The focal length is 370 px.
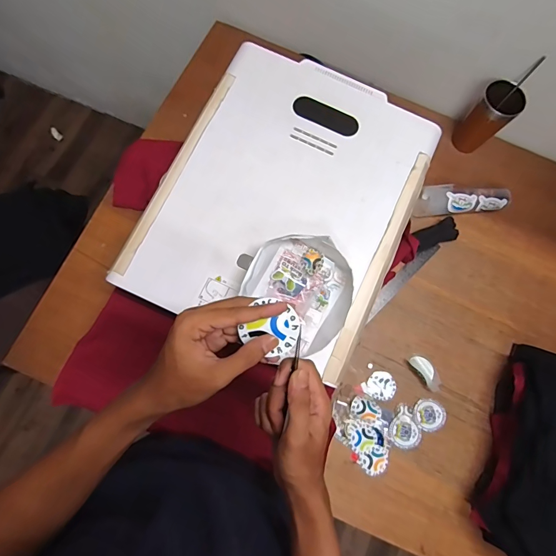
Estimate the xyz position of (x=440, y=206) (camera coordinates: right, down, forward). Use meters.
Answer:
(0.344, -0.152, 0.784)

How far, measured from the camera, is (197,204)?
2.010ft

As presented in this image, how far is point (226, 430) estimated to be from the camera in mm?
691

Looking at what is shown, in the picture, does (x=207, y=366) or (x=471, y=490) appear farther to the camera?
(x=471, y=490)

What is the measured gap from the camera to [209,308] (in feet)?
1.137

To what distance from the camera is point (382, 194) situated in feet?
2.053

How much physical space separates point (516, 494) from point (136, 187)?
890mm

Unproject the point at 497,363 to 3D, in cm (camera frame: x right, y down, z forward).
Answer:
(44.7, 17.3, 75.1)

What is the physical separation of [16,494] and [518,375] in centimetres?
75.6

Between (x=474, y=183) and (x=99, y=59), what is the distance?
1572mm

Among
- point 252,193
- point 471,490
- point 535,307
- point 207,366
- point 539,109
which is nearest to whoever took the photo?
point 207,366

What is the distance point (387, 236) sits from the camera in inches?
24.13

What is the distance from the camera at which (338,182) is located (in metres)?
0.630

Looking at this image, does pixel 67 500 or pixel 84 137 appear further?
pixel 84 137

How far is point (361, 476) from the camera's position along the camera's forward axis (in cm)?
69.1

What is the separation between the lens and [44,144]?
1.638m

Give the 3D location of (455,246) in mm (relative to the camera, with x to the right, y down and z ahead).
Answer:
(385, -68, 801)

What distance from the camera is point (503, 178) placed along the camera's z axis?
841 millimetres

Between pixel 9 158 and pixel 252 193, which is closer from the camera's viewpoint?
pixel 252 193

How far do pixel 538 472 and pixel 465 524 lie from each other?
0.603 feet

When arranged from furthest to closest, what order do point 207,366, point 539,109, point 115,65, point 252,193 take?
point 115,65, point 539,109, point 252,193, point 207,366

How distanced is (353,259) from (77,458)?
0.453 metres

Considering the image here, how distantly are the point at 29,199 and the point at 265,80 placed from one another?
768mm
